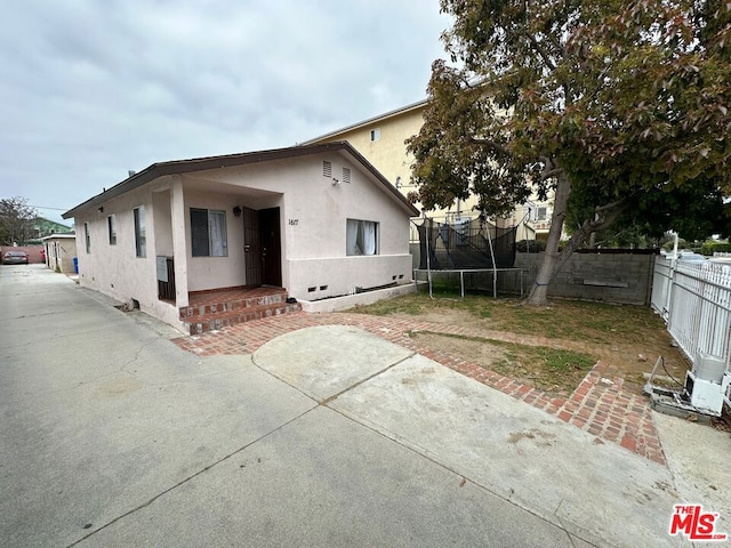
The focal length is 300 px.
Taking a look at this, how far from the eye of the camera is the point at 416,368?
13.4ft

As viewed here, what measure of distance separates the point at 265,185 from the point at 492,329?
5856mm

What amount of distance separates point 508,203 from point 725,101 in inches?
246

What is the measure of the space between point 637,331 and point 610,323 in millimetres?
598

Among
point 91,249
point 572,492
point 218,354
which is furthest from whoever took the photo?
point 91,249

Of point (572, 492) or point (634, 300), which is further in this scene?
point (634, 300)

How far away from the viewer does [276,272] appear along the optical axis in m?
8.12

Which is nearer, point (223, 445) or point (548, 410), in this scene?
point (223, 445)

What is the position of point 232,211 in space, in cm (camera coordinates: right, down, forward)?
(-354, -166, 807)

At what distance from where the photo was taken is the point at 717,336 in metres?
3.55

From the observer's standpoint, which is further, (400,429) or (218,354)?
(218,354)

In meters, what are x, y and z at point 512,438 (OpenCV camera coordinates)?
(1.28, 1.44, 2.65)

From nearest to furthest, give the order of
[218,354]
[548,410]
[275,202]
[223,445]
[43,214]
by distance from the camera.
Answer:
1. [223,445]
2. [548,410]
3. [218,354]
4. [275,202]
5. [43,214]

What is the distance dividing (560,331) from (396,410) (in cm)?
463

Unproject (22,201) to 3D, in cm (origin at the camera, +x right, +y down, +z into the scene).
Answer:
(-4273, -903, 3775)

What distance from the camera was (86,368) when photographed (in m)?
4.12

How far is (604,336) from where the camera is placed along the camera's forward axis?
5785 mm

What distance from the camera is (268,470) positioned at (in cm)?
224

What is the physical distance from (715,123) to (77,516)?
7.79m

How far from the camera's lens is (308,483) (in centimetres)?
213

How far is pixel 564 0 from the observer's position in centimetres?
641

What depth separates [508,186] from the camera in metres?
10.2

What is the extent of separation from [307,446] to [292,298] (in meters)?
5.18
